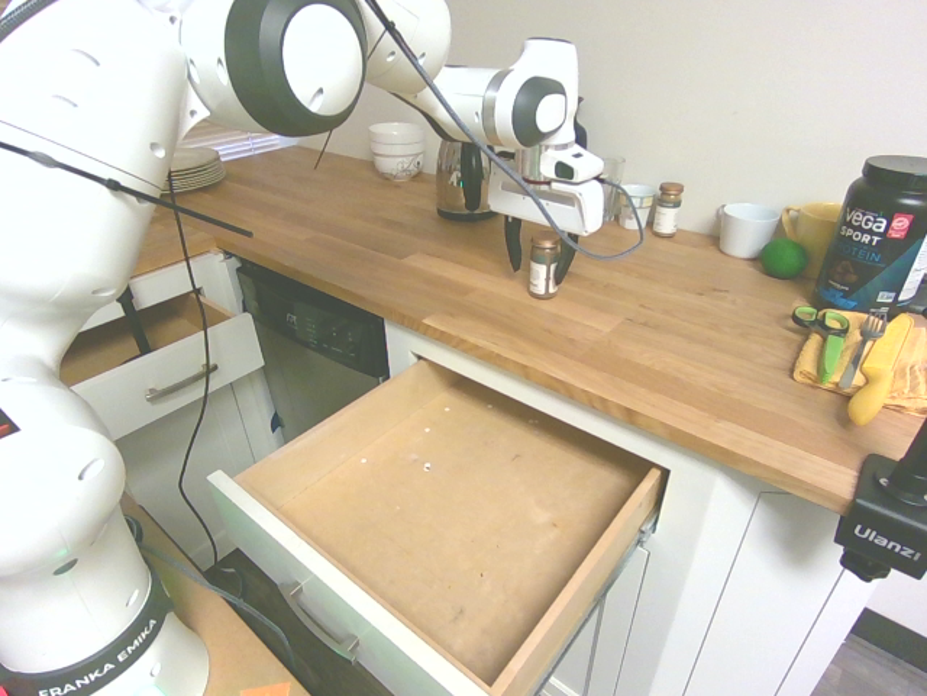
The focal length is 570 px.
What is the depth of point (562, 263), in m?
0.882
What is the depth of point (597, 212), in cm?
81.2
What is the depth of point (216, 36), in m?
0.369
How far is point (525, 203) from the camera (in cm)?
87.8
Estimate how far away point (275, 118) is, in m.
0.389
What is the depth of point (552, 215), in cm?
85.0
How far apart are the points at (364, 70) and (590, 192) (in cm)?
45.5
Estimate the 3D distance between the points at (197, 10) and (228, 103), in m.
0.058
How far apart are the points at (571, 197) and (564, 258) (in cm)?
9.8
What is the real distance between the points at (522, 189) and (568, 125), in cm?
12.0
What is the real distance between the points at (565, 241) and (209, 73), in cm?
57.8
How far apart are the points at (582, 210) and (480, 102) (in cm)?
21.0
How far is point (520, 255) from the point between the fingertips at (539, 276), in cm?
4.8
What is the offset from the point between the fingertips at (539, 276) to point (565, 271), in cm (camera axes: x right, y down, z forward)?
3.6, -0.2, -4.2
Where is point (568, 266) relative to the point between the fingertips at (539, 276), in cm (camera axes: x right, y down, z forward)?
4.0, -1.0, -4.5
